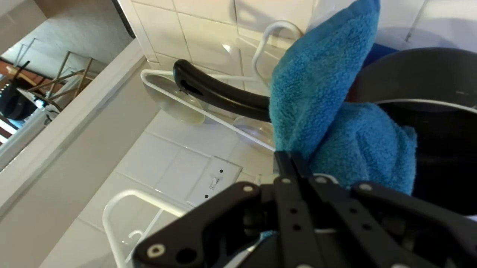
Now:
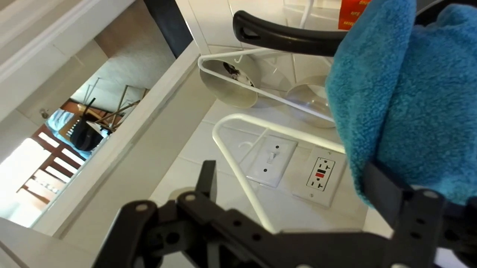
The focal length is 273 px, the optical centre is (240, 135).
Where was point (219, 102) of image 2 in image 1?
[164, 113]
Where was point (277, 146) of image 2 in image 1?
[221, 171]
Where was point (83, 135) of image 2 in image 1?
[13, 102]
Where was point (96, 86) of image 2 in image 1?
[32, 47]
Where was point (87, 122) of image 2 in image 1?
[18, 89]
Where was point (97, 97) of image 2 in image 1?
[33, 60]
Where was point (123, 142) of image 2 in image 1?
[51, 147]
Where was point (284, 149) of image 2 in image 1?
[228, 175]
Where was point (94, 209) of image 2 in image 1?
[9, 227]
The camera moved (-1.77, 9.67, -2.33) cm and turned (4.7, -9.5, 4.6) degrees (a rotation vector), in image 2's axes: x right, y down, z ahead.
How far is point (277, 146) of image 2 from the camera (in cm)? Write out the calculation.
Match in image 1: (221, 171)
Lens distortion: small
Without the rotation = (221, 171) rotated by (-4.7, 9.5, -4.6) degrees = (270, 194)
Parallax in y = 194 - 146 = 48 px
Pixels from centre = 194 - 135 = 59 px
Depth = (focal length · move down - pixels from centre · move ahead) / parallax = (273 · 9.67 - 59 · (-2.33)) / 48 = (2639.91 - (-137.47)) / 48 = 2777.38 / 48 = 57.9 cm
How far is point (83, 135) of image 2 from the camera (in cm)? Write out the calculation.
Match in image 1: (13, 102)
Lens distortion: small
Without the rotation = (13, 102) rotated by (-4.7, 9.5, -4.6) degrees = (81, 141)
Parallax in y = 141 - 135 = 6 px, too small to triangulate
Depth ≈ 411.2 cm
